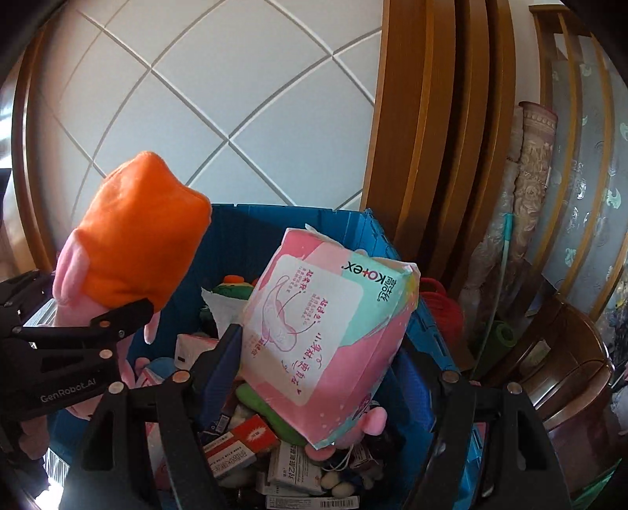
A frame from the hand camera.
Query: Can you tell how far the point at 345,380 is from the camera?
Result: Roughly 0.081 meters from the viewpoint.
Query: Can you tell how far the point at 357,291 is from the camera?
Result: Roughly 0.087 meters from the viewpoint.
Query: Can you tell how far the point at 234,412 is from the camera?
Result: Roughly 0.232 meters from the viewpoint.
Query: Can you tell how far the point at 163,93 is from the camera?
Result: Roughly 0.510 meters from the viewpoint.
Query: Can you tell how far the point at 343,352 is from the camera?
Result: Roughly 0.082 meters from the viewpoint.
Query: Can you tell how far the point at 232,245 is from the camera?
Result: Roughly 0.564 meters from the viewpoint.
